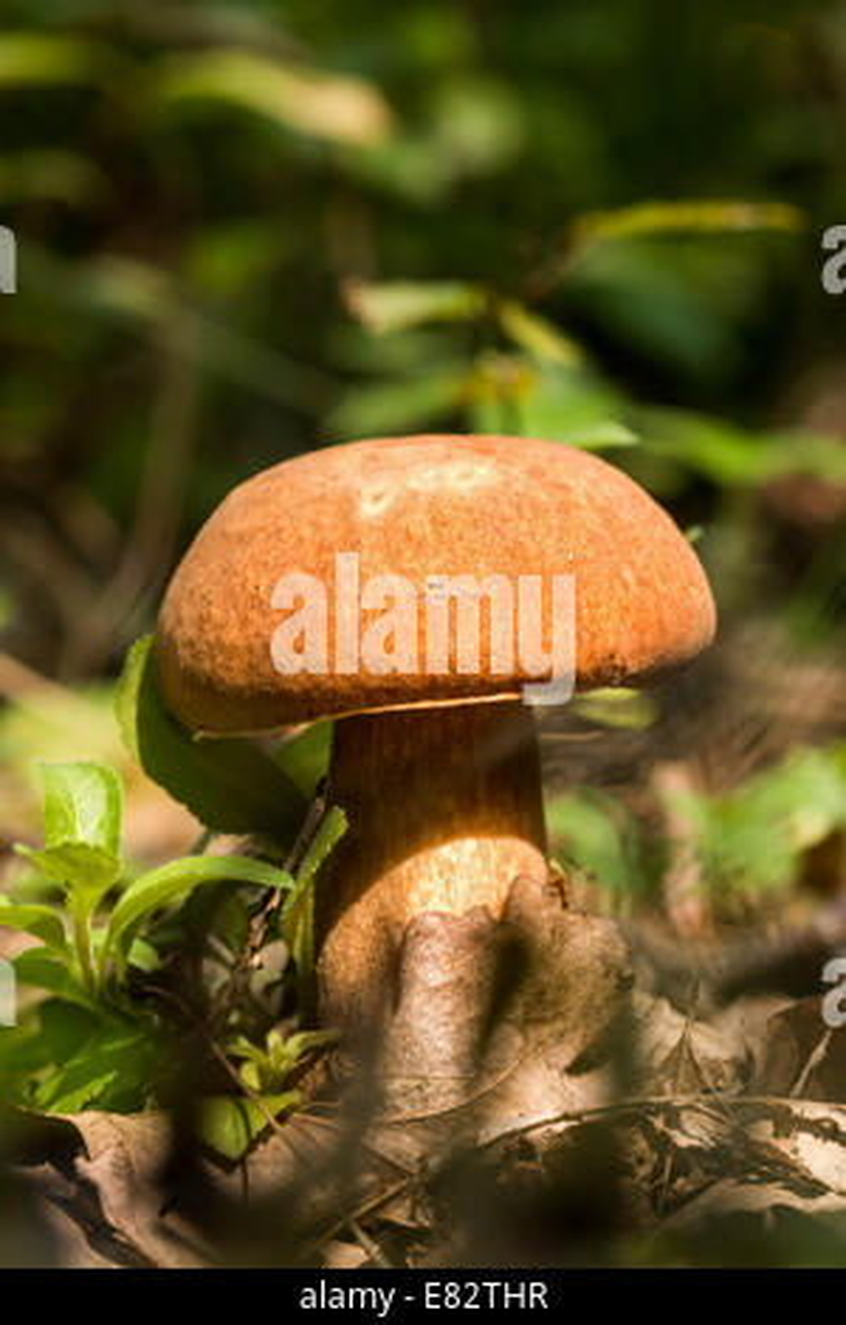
How far does the mushroom cap seen at x=421, y=545 lie from the point of view of this shot? No need to be exact.
Answer: About 0.32 meters from the camera.
Range to the mushroom stem seen at x=421, y=838? No need to be exact.
Answer: Around 0.35 meters.
Compute the depth of the mushroom in camera coordinates. No need to be exact.
Answer: About 0.32 meters.
What is the distance between the camera and the point at x=556, y=1129? No need to be exact.
Answer: About 0.31 meters from the camera.
Could you work out the distance between the point at x=556, y=1129 and the point at x=525, y=508? No need to be exact.
Answer: About 0.11 meters.
